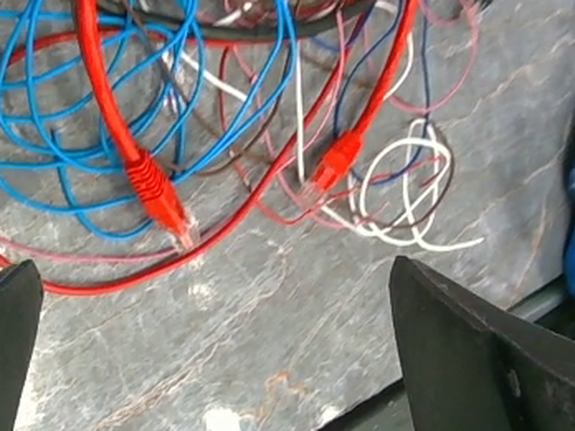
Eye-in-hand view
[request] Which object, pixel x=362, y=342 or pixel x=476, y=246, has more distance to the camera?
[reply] pixel x=476, y=246
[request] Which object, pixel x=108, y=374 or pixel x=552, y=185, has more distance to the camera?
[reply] pixel x=552, y=185
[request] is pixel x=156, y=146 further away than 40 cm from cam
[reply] no
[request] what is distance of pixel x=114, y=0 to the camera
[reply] about 21.4 cm
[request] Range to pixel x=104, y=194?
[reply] about 23.1 cm
